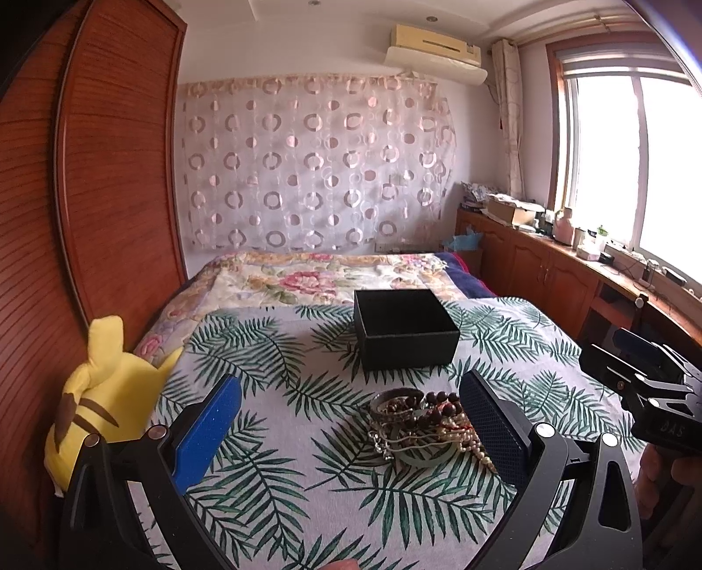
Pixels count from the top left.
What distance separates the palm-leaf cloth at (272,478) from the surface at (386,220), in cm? 219.2 cm.
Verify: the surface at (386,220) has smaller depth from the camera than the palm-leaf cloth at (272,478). No.
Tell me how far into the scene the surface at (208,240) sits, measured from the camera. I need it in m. 2.038 m.
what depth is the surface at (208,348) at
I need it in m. 0.366 m.
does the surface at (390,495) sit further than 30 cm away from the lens No.
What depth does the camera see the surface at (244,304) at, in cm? 101.9 cm.
